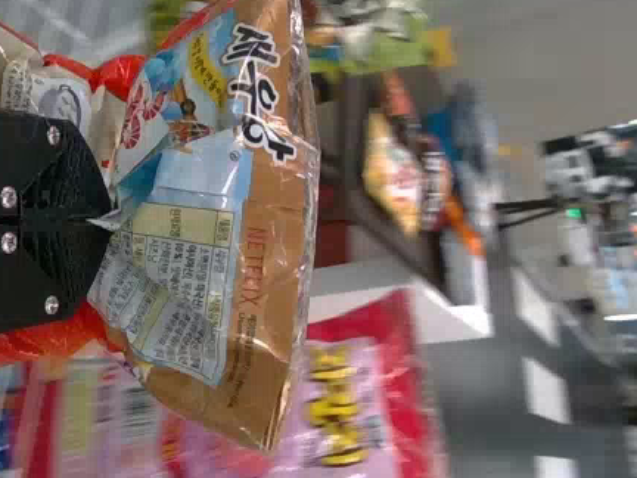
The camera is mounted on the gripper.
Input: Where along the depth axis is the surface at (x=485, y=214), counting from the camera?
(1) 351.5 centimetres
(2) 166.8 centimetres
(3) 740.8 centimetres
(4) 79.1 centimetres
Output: (2)
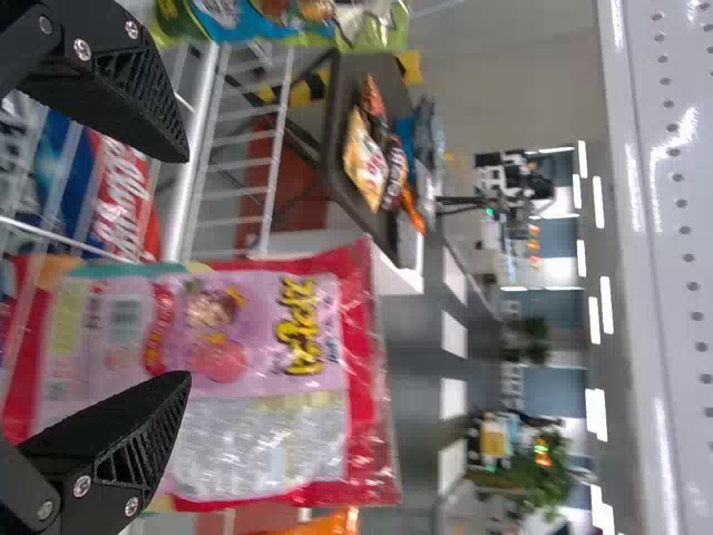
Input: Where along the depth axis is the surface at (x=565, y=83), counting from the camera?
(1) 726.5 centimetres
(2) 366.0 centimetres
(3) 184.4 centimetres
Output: (3)
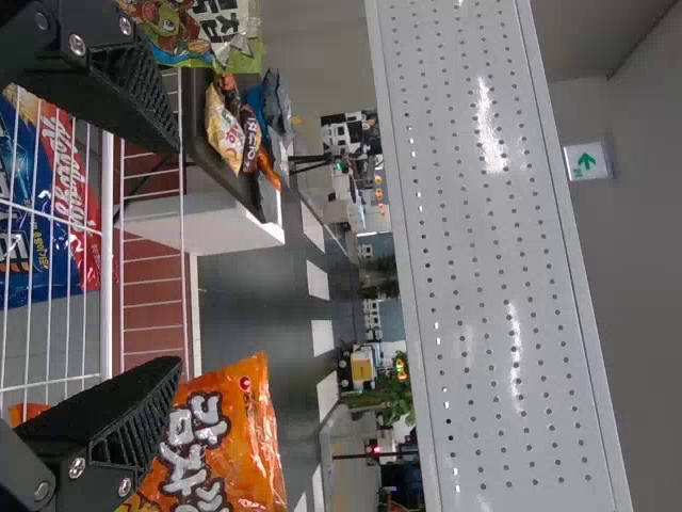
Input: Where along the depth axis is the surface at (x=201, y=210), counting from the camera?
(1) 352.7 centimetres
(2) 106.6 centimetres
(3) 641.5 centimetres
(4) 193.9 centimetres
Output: (4)
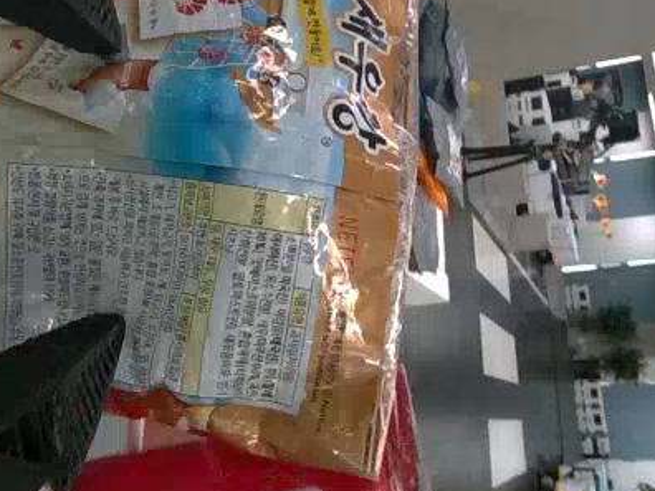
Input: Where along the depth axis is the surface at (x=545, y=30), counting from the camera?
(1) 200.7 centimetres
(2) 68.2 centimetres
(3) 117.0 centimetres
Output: (1)
